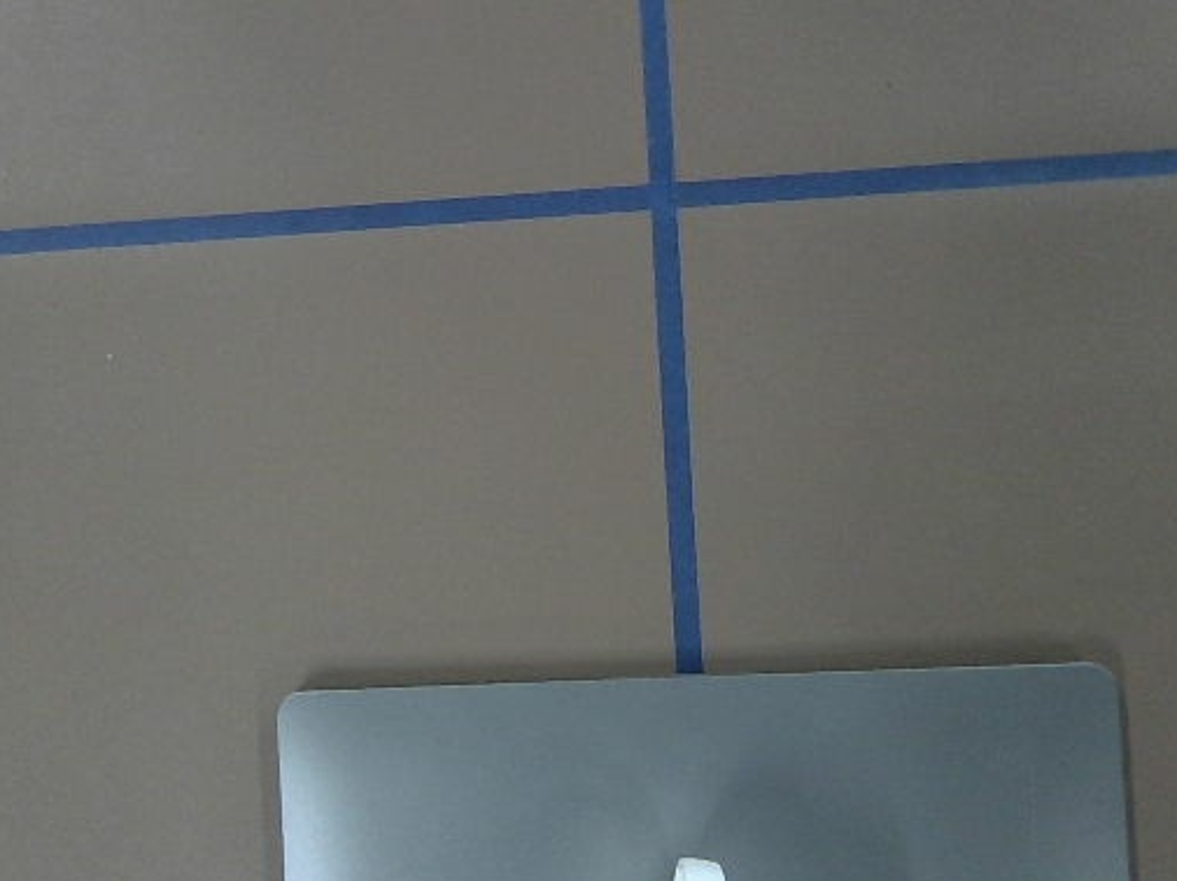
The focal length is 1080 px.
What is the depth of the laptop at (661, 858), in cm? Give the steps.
Physical span ≈ 30.4 cm
Endpoints: (284, 872), (1132, 842)
Span in pixels = √((1132 − 284)² + (872 − 842)²) = 849 px
Distance from the camera = focal length × physical span ÷ span in pixels = 1080 × 30.4 ÷ 849 = 38.7 cm
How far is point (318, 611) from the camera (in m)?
0.419
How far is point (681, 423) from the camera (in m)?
0.409
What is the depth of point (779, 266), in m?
0.407
